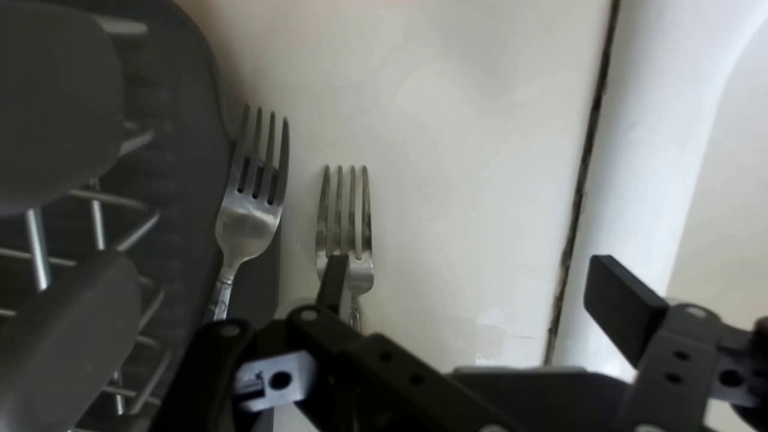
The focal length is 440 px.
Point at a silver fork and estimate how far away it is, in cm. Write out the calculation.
Location: (361, 255)
Endpoints: (316, 249), (371, 247)
Apparent span = √((371 − 316)² + (249 − 247)²) = 55 px
Real span ≈ 2.6 cm
Distance = focal length × real span / apparent span = 440 × 2.6 / 55 = 20.8 cm
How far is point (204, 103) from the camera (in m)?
0.175
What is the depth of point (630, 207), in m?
0.180
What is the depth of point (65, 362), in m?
0.106
